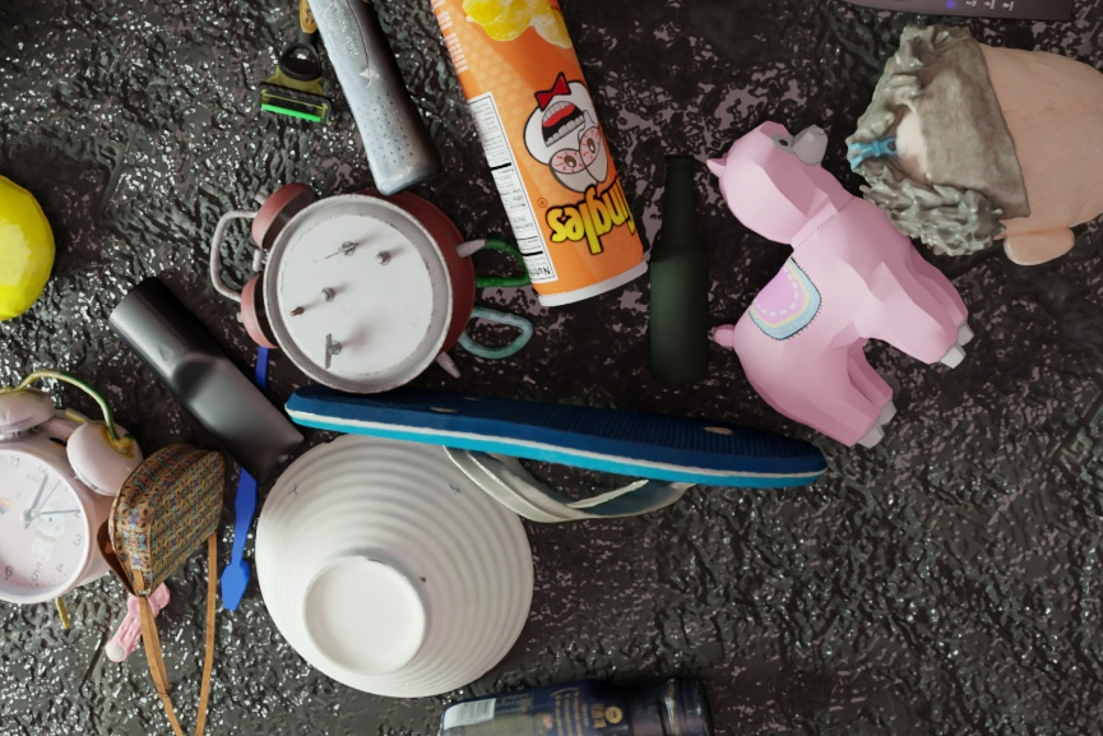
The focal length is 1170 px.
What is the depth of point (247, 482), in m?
0.726
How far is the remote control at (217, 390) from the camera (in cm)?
71.2
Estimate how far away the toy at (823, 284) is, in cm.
60.8
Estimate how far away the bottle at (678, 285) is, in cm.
63.8
